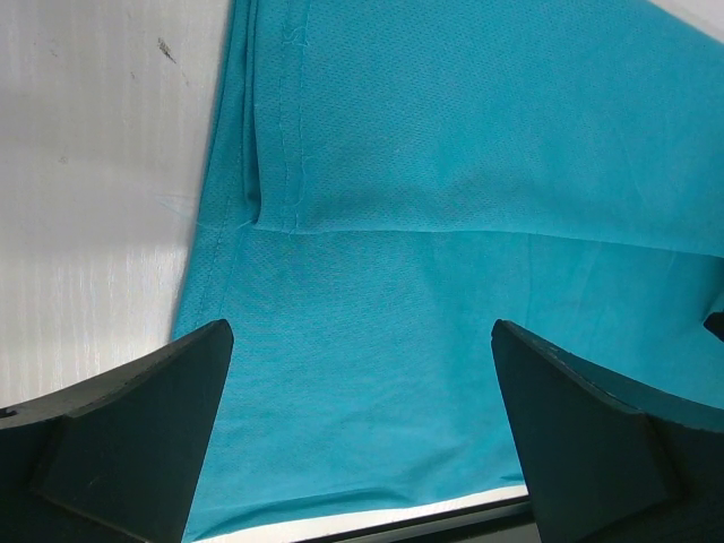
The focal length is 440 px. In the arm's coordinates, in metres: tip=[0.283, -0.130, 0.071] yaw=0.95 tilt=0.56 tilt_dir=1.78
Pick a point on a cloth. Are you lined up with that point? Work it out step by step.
Cloth: pixel (453, 170)
Spot straight below the gripper: (305, 265)
Gap right in the image ~ 0.070 m
Gap up in the image ~ 0.036 m
Image right, in the arm's axes = (cos(yaw), sin(yaw)) = (cos(0.95), sin(0.95)) = (0.582, 0.813)
Image up, in the arm's axes = (-sin(yaw), cos(yaw)) = (-0.813, 0.582)
Move = gap right * image right + gap up * image up = 0.070 * (0.582, 0.813) + 0.036 * (-0.813, 0.582) = (0.011, 0.078) m
Goal = tip + move = (0.283, -0.130) + (0.011, 0.078) = (0.294, -0.052) m
Length of the move = sqrt(0.011**2 + 0.078**2) = 0.079 m
Lined up (within 0.02 m)? 0.079 >= 0.02, so no
